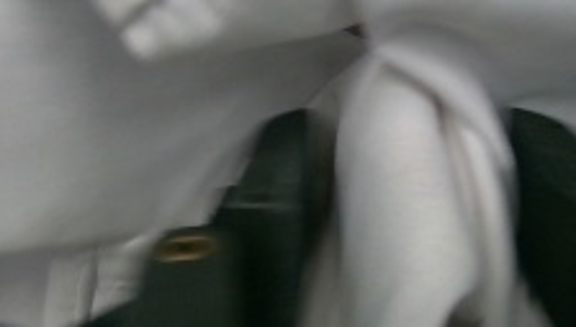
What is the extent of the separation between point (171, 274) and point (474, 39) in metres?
0.06

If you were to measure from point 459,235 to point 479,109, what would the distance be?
0.080 feet

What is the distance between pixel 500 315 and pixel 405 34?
49 mm

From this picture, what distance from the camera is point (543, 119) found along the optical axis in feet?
0.35

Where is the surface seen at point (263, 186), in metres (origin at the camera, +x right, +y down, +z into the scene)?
(-0.003, 0.003, 0.086)

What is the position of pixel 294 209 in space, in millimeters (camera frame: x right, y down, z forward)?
(1, 7, 82)

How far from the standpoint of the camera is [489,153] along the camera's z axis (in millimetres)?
95

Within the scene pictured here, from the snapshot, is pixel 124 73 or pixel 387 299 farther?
pixel 124 73

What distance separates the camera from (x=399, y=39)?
0.10m

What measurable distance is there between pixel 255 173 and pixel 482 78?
48 mm

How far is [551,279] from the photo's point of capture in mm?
85

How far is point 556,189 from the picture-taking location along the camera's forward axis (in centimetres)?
8.2

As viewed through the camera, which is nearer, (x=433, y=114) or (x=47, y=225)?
(x=433, y=114)

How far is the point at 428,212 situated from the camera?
84 millimetres

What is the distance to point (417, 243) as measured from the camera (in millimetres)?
82

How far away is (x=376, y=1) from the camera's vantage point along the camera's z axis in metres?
0.09

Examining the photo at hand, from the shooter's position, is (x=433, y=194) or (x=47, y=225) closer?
(x=433, y=194)
